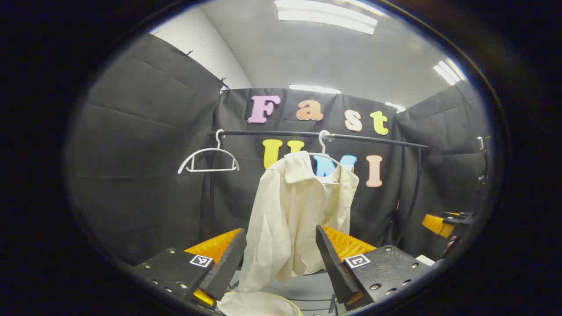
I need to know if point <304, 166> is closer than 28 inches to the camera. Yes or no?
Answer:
yes
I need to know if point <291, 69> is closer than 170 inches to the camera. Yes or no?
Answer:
yes
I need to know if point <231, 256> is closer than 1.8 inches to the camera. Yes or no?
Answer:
no
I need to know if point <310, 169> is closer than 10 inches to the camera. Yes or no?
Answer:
no
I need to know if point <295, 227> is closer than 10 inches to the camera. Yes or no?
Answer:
no
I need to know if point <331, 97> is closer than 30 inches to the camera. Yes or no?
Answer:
no
